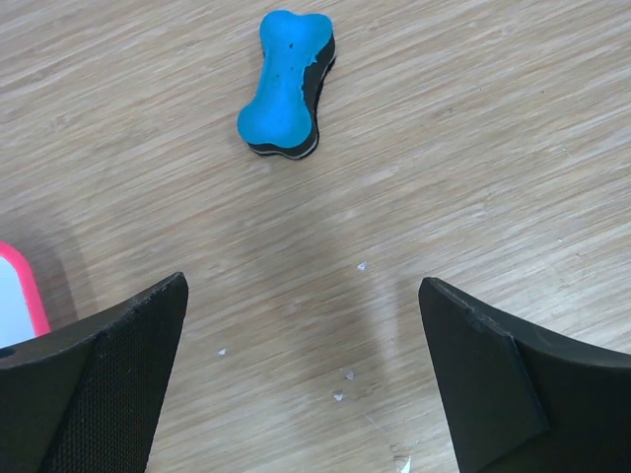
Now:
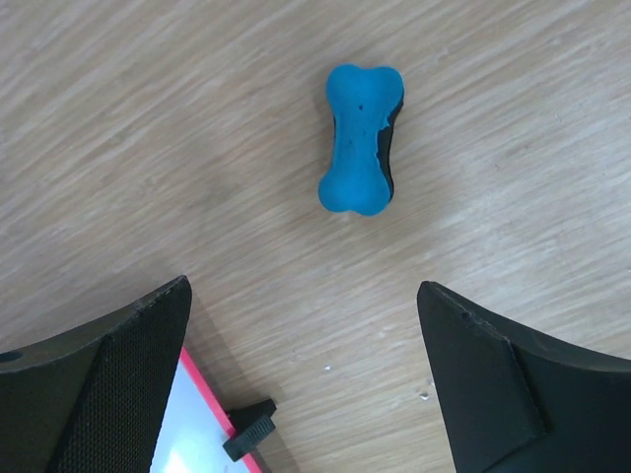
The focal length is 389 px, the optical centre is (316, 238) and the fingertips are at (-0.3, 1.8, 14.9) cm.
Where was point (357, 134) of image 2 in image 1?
[285, 69]
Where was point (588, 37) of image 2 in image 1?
[499, 24]
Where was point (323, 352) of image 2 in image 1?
[219, 330]
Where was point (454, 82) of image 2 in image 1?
[382, 49]
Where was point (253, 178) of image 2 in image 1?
[175, 123]
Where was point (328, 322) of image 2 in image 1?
[230, 290]
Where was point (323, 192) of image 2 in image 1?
[243, 121]
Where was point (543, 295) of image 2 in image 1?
[476, 264]
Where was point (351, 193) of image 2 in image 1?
[272, 123]
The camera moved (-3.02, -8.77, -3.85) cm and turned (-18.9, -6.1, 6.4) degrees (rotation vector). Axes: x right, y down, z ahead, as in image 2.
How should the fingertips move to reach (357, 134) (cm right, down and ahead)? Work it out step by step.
Same point in image 1: (285, 69)
Lens distortion: small
Corrected for the turn = (285, 69) rotated by (18.9, 6.1, -6.4) degrees = (293, -111)
Shift in y = -111 − 134 = -245 px
Pixels from centre = -111 − 238 = -349 px
Depth = (focal length × move down − pixels from centre × move ahead) / shift = (389 × (-8.77) − (-349) × (-3.85)) / (-245) = (-3411.53 − 1343.65) / (-245) = -4755.18 / (-245) = 19.4 cm
Right of the camera = (x − centre x) × depth / focal length = (357 − 316) × 19.4 / 389 = 2.0 cm
Down from the camera = (y − centre y) × depth / focal length = (134 − 238) × 19.4 / 389 = -5.2 cm
Offset = (right, down, depth) − fingertips = (2.0, -5.2, 19.4) − (-0.3, 1.8, 14.9) = (2.3, -7.0, 4.5) cm
Between the fingers? no
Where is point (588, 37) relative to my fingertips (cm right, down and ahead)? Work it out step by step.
Same point in image 1: (499, 24)
Lens distortion: small
Corrected for the turn = (499, 24) rotated by (18.9, 6.1, -6.4) degrees = (580, -250)
Shift in y = -250 − 37 = -287 px
Pixels from centre = -250 − 238 = -488 px
Depth = (focal length × move down − pixels from centre × move ahead) / shift = (389 × (-8.77) − (-488) × (-3.85)) / (-287) = (-3411.53 − 1878.8) / (-287) = -5290.33 / (-287) = 18.4 cm
Right of the camera ≈ 13.1 cm
Down from the camera ≈ -9.7 cm
Offset = (right, down, depth) − fingertips = (13.1, -9.7, 18.4) − (-0.3, 1.8, 14.9) = (13.4, -11.5, 3.5) cm
Between the fingers? no
